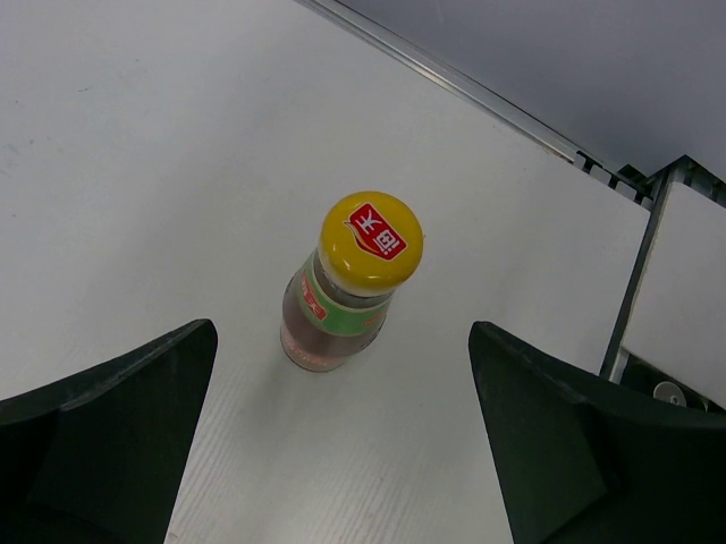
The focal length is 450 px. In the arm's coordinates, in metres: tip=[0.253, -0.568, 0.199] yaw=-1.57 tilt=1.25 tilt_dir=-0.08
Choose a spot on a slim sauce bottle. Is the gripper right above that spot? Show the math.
Slim sauce bottle: pixel (336, 307)
Where the gripper would land: (296, 386)
Offset right in the picture: about -0.001 m
Offset up in the picture: about 0.011 m
Picture right, in the arm's axes = (cos(yaw), sin(yaw)) = (cos(-1.57), sin(-1.57)) = (0.001, -1.000)
Picture up, in the arm's axes = (-sin(yaw), cos(yaw)) = (1.000, 0.001)
Move = offset right * picture right + offset up * picture up = -0.001 * (0.001, -1.000) + 0.011 * (1.000, 0.001) = (0.011, 0.001) m
Target = tip + move = (0.253, -0.568) + (0.011, 0.001) = (0.264, -0.567) m
Length of the move = sqrt(0.011^2 + 0.001^2) = 0.011 m
Lined up (within 0.02 m)? 0.011 < 0.02, so yes
